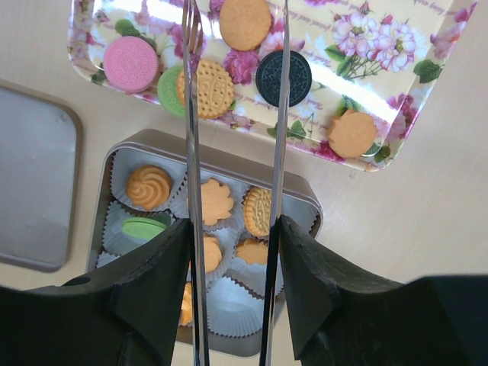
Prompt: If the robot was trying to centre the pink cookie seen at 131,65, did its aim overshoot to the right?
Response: Yes.

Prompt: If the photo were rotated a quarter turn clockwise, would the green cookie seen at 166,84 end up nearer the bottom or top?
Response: Top.

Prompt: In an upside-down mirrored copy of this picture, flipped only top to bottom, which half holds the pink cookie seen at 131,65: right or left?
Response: Left.

